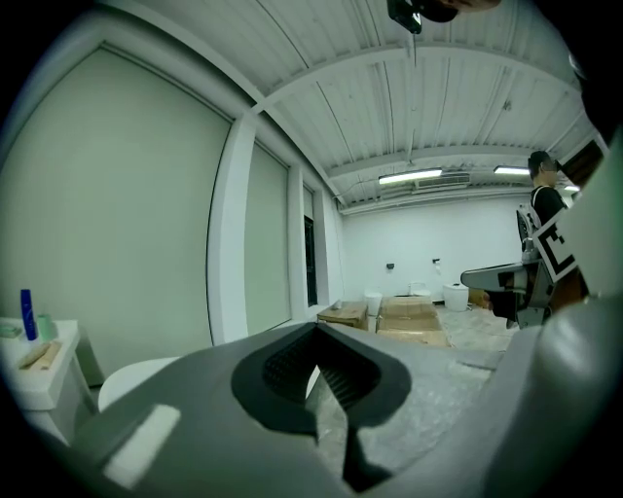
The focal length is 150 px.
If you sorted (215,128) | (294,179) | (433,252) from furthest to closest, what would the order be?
1. (433,252)
2. (294,179)
3. (215,128)

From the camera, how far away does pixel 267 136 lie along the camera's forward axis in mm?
1310

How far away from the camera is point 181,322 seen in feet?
2.204

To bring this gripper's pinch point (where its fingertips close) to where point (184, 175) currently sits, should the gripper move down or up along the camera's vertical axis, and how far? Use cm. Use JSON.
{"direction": "up", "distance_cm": 54.6}

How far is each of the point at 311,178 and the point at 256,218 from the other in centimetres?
122.8

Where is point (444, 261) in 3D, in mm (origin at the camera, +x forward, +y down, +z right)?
(2422, 265, 2763)

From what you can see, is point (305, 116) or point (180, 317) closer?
point (180, 317)

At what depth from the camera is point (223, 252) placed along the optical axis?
87.5 centimetres

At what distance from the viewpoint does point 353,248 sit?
321.1cm

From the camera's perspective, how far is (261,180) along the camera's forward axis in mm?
1400

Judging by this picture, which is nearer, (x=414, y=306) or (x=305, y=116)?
(x=414, y=306)

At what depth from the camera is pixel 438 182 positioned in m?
2.116

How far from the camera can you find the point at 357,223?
3.240 meters

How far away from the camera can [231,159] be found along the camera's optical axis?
944 millimetres

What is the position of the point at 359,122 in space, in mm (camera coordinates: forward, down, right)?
(1383, -1506, 583)

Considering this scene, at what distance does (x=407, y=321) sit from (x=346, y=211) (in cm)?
252.3

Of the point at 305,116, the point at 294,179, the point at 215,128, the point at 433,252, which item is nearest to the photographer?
the point at 215,128

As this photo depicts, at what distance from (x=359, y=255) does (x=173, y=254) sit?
310.6 cm

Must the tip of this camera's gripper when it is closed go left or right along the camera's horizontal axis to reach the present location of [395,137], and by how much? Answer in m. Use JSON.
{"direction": "right", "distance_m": 1.126}

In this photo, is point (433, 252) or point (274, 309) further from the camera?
point (433, 252)

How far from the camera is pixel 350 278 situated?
315.7 centimetres

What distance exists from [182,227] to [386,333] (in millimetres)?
1663

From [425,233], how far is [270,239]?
10.081ft

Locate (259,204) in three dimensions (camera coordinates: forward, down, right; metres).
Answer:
(1.360, -0.426, -0.498)

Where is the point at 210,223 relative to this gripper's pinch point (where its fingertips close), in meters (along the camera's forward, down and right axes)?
(0.821, -0.234, -0.723)

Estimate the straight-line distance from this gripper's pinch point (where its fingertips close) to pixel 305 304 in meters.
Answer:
1.604

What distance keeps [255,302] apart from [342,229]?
8.210 ft
